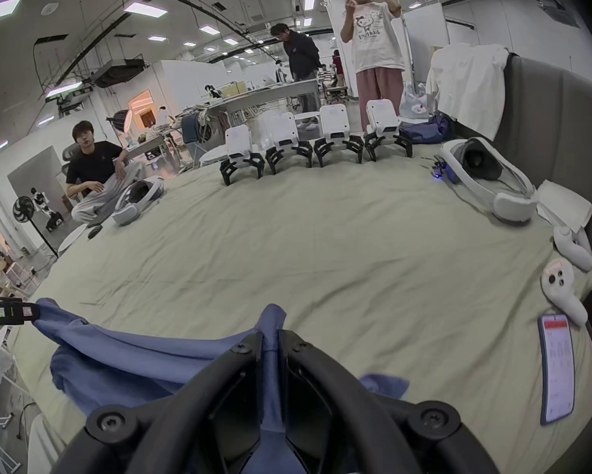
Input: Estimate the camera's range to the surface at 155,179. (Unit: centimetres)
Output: Maybe 85.5 cm.
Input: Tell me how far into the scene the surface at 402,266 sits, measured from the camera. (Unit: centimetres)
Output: About 31.2 cm from the camera.
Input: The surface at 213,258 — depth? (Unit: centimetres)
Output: Its depth is about 41.8 cm.
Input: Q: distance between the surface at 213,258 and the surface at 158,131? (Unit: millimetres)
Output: Approximately 2577 mm.
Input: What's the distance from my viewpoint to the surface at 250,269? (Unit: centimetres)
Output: 37.4 cm, roughly.
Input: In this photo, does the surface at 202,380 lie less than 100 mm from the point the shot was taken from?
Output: Yep
